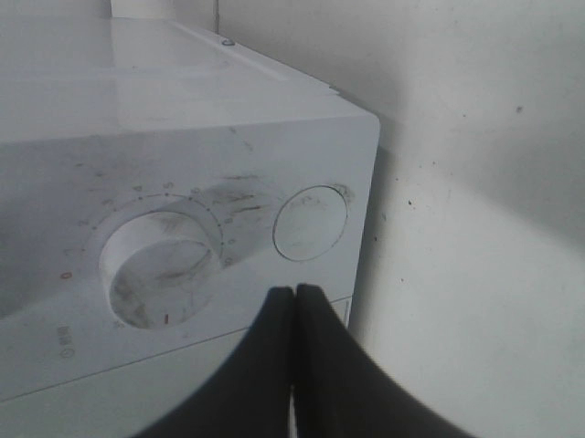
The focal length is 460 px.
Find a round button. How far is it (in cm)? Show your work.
Pixel: (311, 224)
Endpoints: (280, 254), (341, 192)
Size in pixels = sqrt((341 - 280)^2 + (254 - 192)^2) = 87 px
Actual size: about 3.6 cm
Distance = focal length * actual size / size in pixels = 460 * 3.6 / 87 = 19.0 cm
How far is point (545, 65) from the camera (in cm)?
14.1
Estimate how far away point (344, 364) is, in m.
0.080
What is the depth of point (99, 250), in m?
0.151
